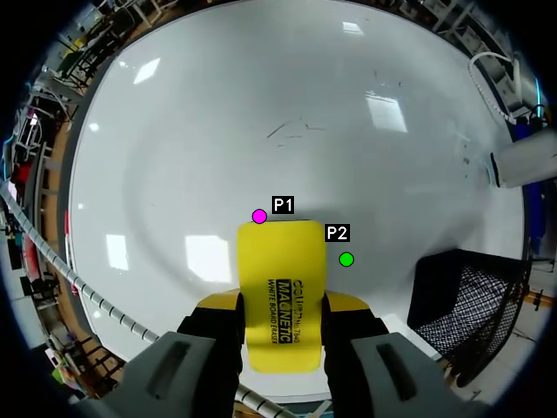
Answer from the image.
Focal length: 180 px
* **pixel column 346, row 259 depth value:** 13 cm
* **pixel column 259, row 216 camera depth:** 13 cm
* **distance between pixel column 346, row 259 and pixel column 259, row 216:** 7 cm
